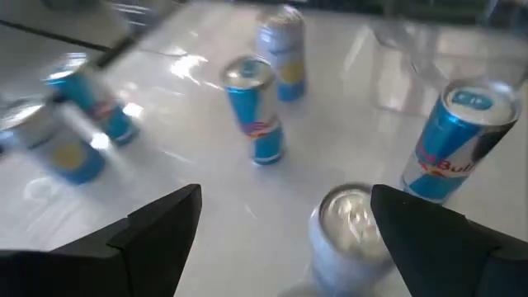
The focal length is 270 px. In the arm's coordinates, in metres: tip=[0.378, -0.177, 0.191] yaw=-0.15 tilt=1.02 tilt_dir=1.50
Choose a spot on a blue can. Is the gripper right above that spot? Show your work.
Blue can: at (455, 142)
Where the gripper would land: (304, 294)
Offset right in the image ≈ 0.129 m
Offset up in the image ≈ 0.082 m
Image right, in the arm's axes = (cos(yaw), sin(yaw)) = (cos(-0.15), sin(-0.15)) = (0.989, -0.149)
Image up, in the arm's axes = (-sin(yaw), cos(yaw)) = (0.149, 0.989)
Move = offset right * image right + offset up * image up = 0.129 * (0.989, -0.149) + 0.082 * (0.149, 0.989) = (0.140, 0.062) m
New position = tip + move = (0.378, -0.177) + (0.140, 0.062) = (0.518, -0.115) m
Distance to move = sqrt(0.140^2 + 0.062^2) = 0.153 m
Lined up (within 0.02 m)? 0.153 >= 0.02, so no
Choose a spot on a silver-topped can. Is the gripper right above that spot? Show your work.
Silver-topped can: at (353, 235)
Where the gripper would land: (304, 294)
Offset right in the image ≈ 0.037 m
Offset up in the image ≈ 0.013 m
Image right, in the arm's axes = (cos(yaw), sin(yaw)) = (cos(-0.15), sin(-0.15)) = (0.989, -0.149)
Image up, in the arm's axes = (-sin(yaw), cos(yaw)) = (0.149, 0.989)
Move = offset right * image right + offset up * image up = 0.037 * (0.989, -0.149) + 0.013 * (0.149, 0.989) = (0.039, 0.007) m
New position = tip + move = (0.378, -0.177) + (0.039, 0.007) = (0.417, -0.170) m
Distance to move = sqrt(0.039^2 + 0.007^2) = 0.040 m
Lined up (within 0.02 m)? 0.040 >= 0.02, so no
